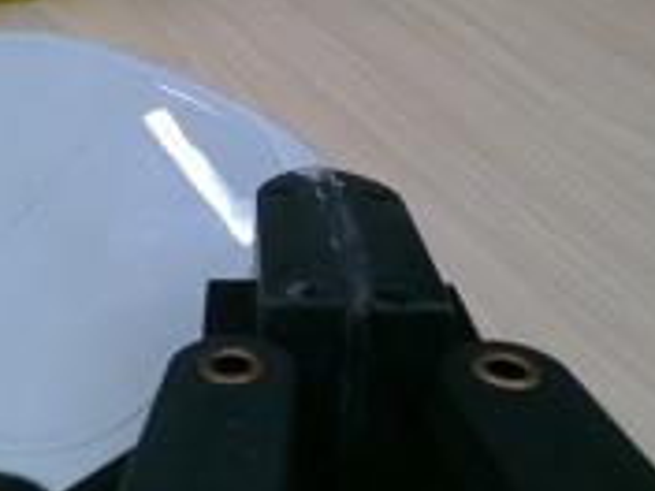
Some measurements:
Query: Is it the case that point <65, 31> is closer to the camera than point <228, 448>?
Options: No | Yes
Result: No
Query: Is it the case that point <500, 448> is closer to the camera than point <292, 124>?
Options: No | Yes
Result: Yes
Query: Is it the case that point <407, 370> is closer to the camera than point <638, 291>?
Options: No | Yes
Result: Yes
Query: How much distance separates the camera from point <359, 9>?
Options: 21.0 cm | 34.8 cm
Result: 34.8 cm
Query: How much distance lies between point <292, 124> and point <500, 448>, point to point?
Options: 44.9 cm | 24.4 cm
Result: 24.4 cm
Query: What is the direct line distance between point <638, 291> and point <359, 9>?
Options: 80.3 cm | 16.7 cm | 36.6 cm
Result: 16.7 cm
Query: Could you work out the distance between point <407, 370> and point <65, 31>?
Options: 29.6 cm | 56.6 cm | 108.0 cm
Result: 29.6 cm
